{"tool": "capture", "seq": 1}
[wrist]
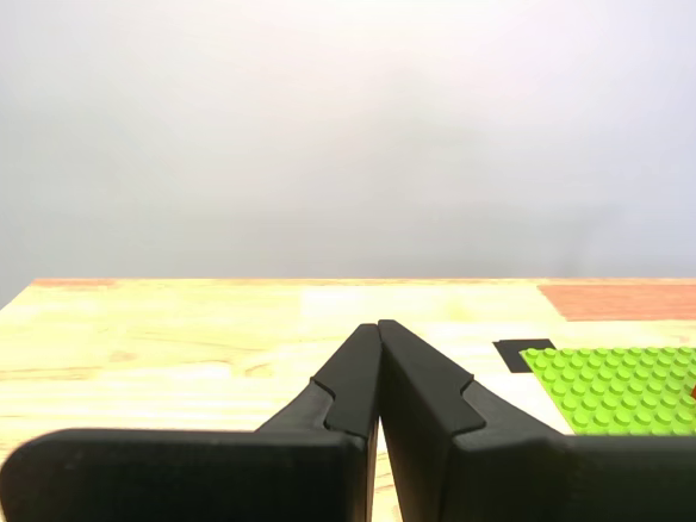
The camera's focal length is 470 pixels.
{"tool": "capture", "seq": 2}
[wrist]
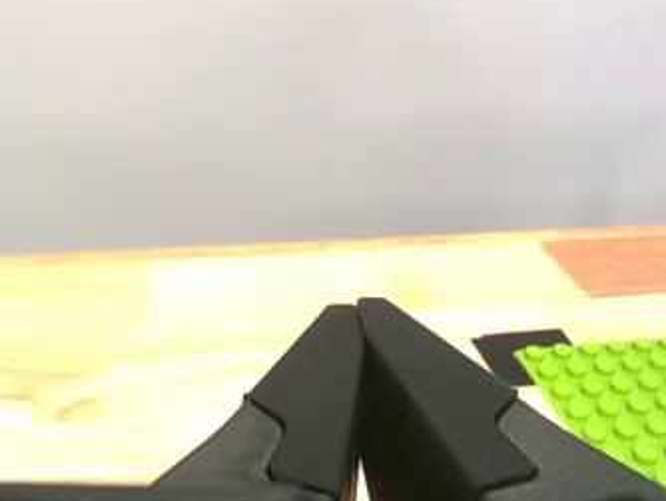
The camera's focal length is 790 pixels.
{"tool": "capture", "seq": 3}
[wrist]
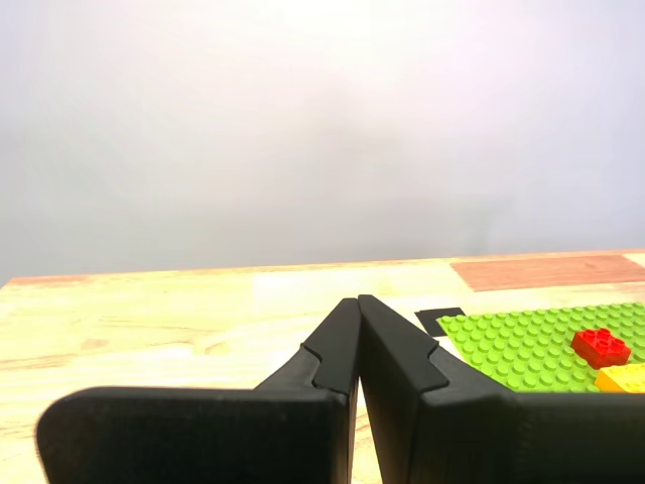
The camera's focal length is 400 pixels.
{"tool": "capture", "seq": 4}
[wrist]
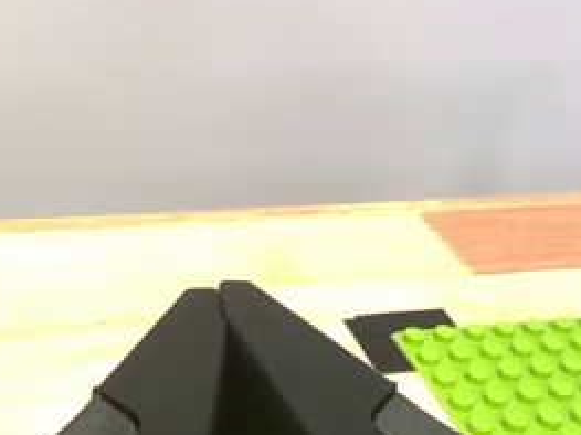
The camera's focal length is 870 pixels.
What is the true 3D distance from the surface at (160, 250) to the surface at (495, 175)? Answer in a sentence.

My estimate is 85 cm.

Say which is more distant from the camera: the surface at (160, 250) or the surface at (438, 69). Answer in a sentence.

The surface at (438, 69) lies farther out.

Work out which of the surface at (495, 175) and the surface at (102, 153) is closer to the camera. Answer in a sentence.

The surface at (102, 153) is the nearer one.

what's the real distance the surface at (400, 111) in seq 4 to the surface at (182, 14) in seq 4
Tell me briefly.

Roughly 33 cm in a straight line.

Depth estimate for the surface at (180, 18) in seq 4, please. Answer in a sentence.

The depth is 101 cm.

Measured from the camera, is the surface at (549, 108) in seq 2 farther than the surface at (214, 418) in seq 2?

yes

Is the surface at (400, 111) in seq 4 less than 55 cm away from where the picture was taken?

no

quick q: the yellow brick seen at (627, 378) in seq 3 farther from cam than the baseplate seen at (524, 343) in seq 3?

no

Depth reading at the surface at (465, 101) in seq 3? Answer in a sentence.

The surface at (465, 101) in seq 3 sits about 100 cm away.

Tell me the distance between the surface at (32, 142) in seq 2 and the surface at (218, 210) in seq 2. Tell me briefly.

Approximately 26 cm.

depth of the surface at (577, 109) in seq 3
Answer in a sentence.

I'd estimate 106 cm.

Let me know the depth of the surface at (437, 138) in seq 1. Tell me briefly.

Looks like 100 cm.

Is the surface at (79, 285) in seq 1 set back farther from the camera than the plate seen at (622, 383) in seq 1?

yes

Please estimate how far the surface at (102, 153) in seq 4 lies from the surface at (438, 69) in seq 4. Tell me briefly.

Estimated: 44 cm.

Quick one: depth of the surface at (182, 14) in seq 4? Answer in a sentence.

The surface at (182, 14) in seq 4 sits about 101 cm away.

